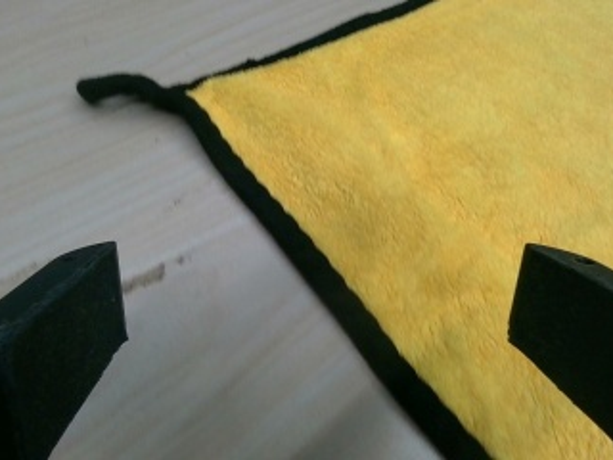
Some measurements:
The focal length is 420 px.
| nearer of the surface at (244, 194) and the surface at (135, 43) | The surface at (244, 194). |
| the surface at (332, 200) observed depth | 16.4cm. |
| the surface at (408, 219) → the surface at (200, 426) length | 10.3cm. |
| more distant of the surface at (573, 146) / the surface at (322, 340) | The surface at (573, 146). |
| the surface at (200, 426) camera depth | 11.9cm. |
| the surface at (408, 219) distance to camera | 16.3cm. |
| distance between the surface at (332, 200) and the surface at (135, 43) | 13.4cm. |
